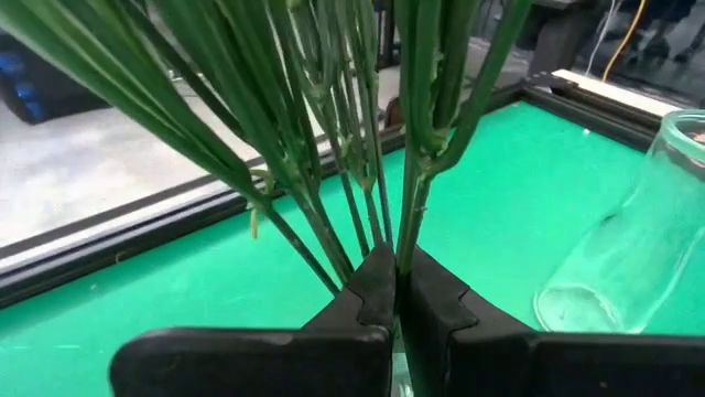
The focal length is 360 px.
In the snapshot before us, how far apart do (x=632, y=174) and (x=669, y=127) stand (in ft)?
0.86

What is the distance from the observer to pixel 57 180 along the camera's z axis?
1.79 metres

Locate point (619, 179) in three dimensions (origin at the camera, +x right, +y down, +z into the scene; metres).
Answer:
(0.274, -0.024, 0.367)

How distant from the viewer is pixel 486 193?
0.34 meters

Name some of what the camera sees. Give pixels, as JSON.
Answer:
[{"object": "green stems", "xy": [364, 165]}]

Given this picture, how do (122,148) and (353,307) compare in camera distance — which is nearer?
(353,307)

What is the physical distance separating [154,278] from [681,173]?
32.0 cm

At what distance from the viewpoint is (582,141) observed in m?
0.42

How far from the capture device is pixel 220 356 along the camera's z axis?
0.04 m

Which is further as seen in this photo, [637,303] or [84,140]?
[84,140]

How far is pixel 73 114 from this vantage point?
2247 mm

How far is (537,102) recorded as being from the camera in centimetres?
49.7

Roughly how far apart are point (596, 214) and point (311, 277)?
0.26 meters

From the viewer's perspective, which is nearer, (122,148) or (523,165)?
(523,165)

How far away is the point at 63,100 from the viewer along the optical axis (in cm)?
216.4

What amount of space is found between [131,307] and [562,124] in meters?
0.50

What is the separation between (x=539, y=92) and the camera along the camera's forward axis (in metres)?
0.50

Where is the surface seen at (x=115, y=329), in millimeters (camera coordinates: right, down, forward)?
(-158, 83, 232)
